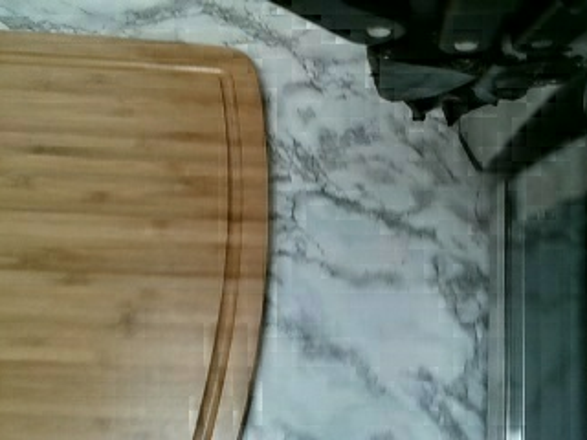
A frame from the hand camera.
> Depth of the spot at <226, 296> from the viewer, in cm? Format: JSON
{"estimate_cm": 35.7}
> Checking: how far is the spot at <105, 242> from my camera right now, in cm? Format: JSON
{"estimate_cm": 36.1}
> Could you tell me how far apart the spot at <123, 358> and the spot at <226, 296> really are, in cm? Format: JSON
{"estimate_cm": 6.9}
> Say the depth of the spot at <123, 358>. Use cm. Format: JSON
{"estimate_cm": 34.4}
